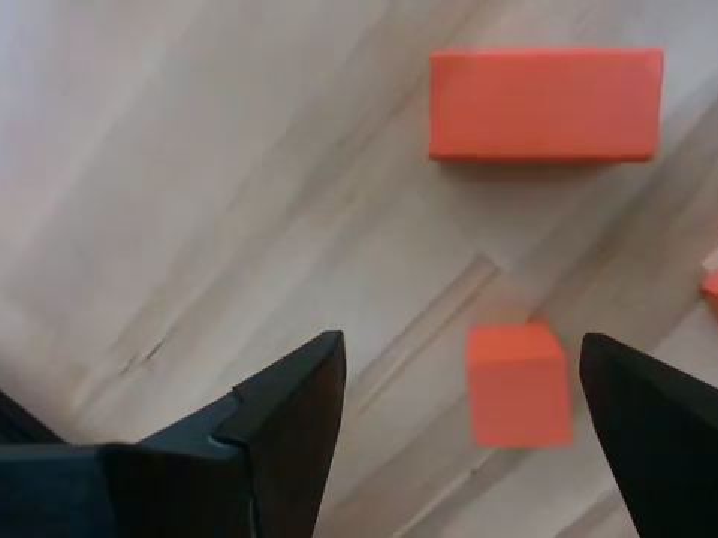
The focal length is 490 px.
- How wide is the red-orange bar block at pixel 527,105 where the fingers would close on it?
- 2.7 cm
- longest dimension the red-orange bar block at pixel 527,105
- 5.7 cm
